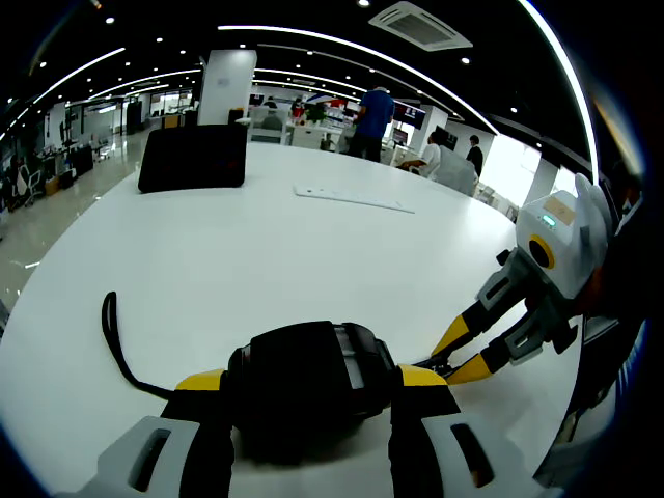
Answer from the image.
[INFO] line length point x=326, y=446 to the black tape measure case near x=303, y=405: 83 mm
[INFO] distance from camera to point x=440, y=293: 267 mm
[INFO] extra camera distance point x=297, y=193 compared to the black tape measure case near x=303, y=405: 346 mm
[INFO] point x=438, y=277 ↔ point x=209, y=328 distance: 303 mm
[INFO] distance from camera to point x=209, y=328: 162 mm
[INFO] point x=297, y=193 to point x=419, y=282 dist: 279 mm
